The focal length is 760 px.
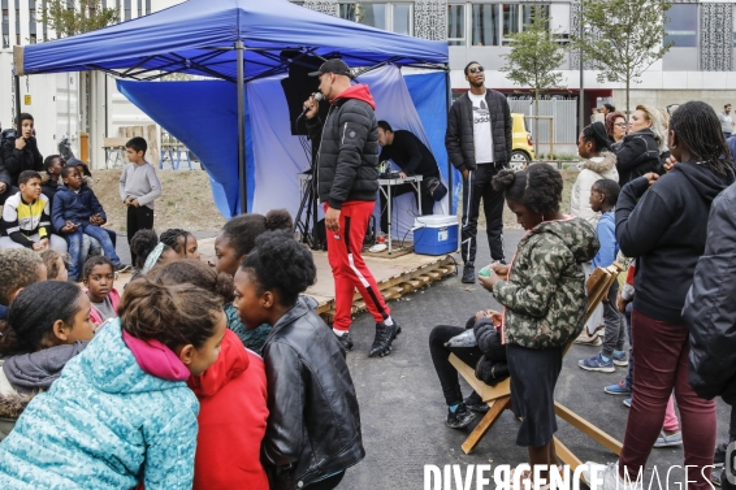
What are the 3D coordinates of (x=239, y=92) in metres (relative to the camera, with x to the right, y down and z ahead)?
(-1.10, -1.30, 6.54)

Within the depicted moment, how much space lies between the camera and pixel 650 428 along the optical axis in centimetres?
333

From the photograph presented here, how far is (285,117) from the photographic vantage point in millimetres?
9903

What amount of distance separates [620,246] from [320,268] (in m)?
4.72

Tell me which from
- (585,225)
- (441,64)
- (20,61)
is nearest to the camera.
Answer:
(585,225)

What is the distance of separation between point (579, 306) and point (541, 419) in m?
0.53

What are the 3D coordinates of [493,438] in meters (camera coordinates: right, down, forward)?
(0.70, 1.09, 4.29)

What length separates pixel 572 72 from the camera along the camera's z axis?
31.9 m

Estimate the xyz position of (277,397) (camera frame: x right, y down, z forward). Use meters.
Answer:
(-0.28, 0.48, 2.41)

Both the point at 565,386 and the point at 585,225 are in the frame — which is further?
the point at 565,386

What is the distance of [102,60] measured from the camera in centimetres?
689

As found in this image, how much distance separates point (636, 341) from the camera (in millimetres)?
3399

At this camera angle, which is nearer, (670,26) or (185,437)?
(185,437)

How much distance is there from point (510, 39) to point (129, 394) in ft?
94.5

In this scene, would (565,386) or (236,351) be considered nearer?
(236,351)

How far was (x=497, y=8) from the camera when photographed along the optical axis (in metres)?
32.5

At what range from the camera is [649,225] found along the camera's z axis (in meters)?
3.16

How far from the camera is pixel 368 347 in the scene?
234 inches

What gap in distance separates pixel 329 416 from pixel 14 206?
619 cm

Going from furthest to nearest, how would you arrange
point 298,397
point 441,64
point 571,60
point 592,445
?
point 571,60, point 441,64, point 592,445, point 298,397

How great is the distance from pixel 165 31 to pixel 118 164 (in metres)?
13.3

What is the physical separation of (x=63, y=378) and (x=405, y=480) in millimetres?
2188

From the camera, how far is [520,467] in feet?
12.3
